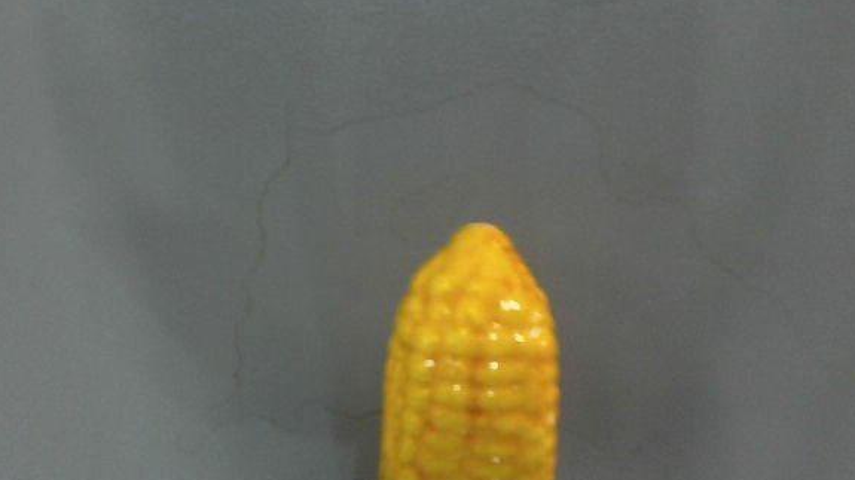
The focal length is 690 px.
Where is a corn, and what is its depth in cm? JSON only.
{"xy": [473, 396], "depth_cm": 12.4}
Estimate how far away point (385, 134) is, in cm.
15.6
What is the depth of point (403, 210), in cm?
15.8
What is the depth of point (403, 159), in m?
0.156
